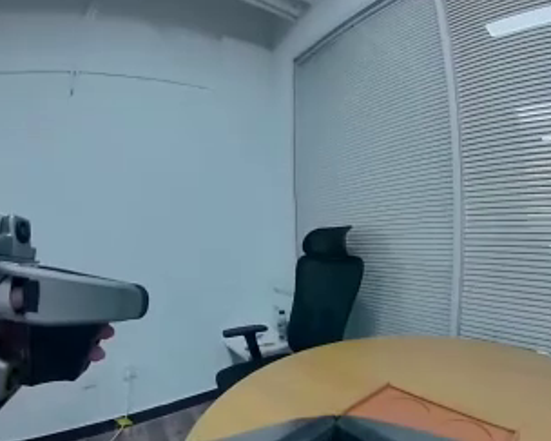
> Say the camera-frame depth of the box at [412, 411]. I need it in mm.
324 millimeters
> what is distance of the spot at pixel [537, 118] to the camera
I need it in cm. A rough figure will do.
66 centimeters
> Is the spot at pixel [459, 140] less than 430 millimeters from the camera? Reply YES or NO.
NO
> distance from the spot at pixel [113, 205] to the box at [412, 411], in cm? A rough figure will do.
177 centimeters
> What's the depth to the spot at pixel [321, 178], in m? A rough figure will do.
1.65 meters
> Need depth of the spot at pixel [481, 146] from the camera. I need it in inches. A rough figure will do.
33 inches
